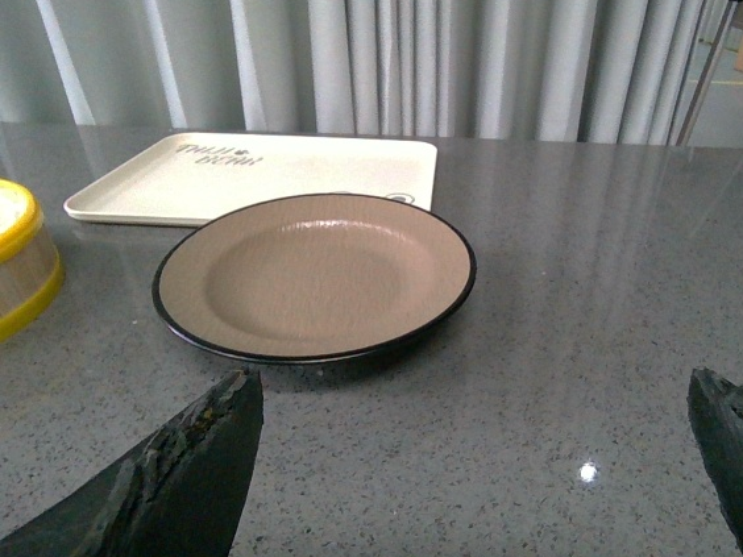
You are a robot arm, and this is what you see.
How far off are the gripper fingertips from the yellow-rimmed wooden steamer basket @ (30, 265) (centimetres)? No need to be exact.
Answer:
Roughly 41 centimetres.
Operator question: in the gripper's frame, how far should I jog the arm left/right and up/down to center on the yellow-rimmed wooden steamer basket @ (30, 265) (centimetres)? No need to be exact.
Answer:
The gripper should go 30 centimetres left and 12 centimetres down.
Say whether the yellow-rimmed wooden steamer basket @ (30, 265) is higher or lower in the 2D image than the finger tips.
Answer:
The yellow-rimmed wooden steamer basket @ (30, 265) is higher in the 2D image.
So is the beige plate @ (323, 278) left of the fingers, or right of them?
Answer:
Looks like left.
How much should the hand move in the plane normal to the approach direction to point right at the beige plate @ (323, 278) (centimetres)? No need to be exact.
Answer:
To center the beige plate @ (323, 278) on the tool axis, the gripper moves 8 centimetres left and 14 centimetres down.
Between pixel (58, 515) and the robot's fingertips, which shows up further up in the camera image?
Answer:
In the camera image, the robot's fingertips appear further up.
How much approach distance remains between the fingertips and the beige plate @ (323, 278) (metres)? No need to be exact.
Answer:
0.26 metres more.
